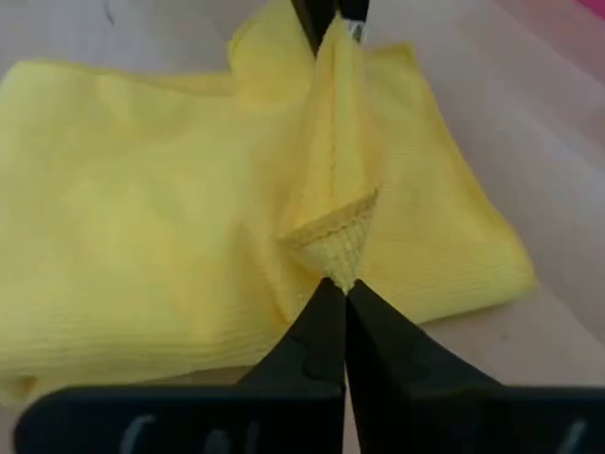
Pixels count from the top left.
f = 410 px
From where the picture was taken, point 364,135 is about 5 in away.
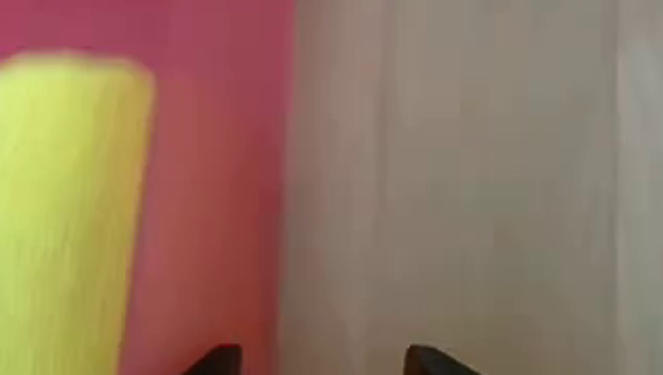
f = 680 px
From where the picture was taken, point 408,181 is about 6 in away.
